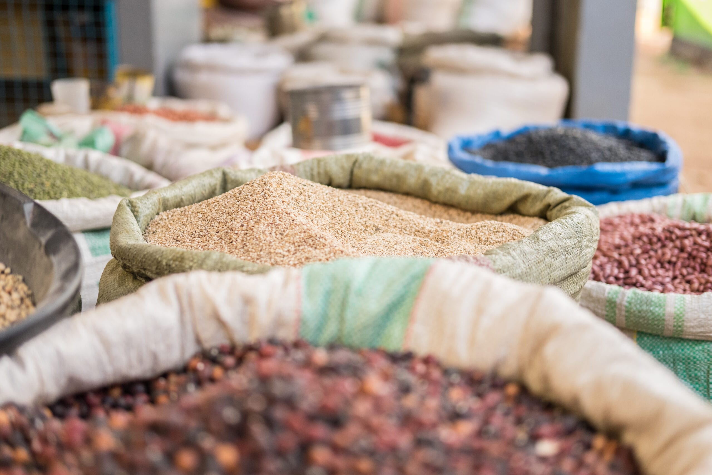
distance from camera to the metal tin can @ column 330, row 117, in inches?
77.6 in

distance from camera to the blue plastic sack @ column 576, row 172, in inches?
65.0 in

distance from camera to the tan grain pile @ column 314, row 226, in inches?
51.5 in

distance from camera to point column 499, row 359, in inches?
44.1 in

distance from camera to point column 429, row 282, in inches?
45.4 in

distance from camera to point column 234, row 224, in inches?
51.8 in

